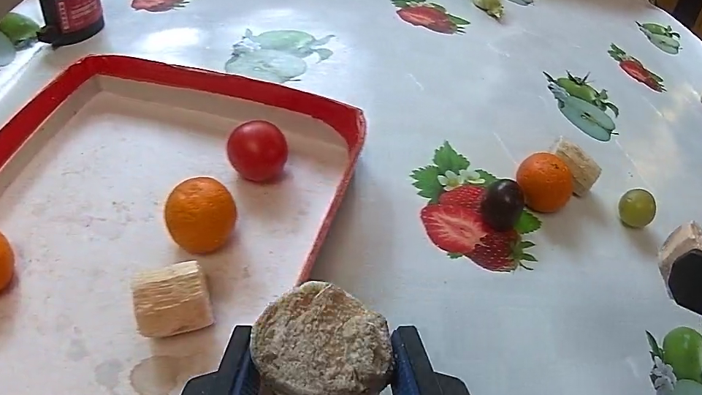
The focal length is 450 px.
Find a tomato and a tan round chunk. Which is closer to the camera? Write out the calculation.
Tomato: pixel (258, 150), depth ≈ 22.6 cm
Tan round chunk: pixel (319, 348), depth ≈ 10.5 cm
Compare the depths: 10.5 < 22.6
Closer to the camera: tan round chunk
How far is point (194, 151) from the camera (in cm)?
25.5
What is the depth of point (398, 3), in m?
0.418
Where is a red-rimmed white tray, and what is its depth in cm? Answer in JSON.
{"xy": [76, 180], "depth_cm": 23.5}
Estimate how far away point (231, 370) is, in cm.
9.7
